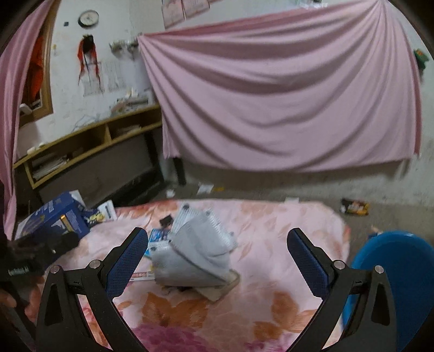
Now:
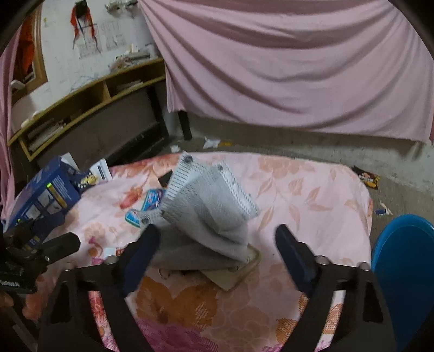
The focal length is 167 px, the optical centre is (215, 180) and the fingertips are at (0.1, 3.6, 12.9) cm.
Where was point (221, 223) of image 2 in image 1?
[209, 251]
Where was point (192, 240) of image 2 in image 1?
[189, 261]
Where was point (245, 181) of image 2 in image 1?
[229, 222]
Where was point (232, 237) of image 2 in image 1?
[216, 262]
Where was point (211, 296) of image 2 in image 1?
[202, 306]
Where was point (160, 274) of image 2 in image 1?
[162, 291]
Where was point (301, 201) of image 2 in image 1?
[274, 235]
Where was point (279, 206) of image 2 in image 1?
[256, 241]
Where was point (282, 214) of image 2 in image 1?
[259, 246]
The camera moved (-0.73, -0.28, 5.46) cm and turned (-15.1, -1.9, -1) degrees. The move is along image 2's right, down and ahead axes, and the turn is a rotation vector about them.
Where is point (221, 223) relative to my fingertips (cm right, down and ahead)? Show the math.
Same point in image 1: (209, 251)
Lens distortion: too large to triangulate
Depth by eye ≈ 11.6 cm
Right of the camera = (x - centre x) * depth / focal length = (221 - 215) * 11.6 / 167 = 0.4 cm
Down from the camera = (y - centre y) * depth / focal length = (223 - 180) * 11.6 / 167 = 3.0 cm
From the fingertips = (right, down, depth) - fingertips = (0.4, 3.0, 11.6) - (0.1, 3.6, 12.9) = (0.3, -0.6, -1.3) cm
Would closing now pinch that exact spot? yes
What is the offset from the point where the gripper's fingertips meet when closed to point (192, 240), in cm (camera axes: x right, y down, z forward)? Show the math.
Same point in image 1: (189, 261)
Lens distortion: too large to triangulate
Depth by eye ≈ 11.1 cm
Right of the camera ≈ -1.6 cm
Down from the camera ≈ 4.2 cm
From the fingertips = (right, down, depth) - fingertips = (-1.6, 4.2, 11.1) - (0.1, 3.6, 12.9) = (-1.7, 0.6, -1.8) cm
Would closing now pinch that exact spot? yes
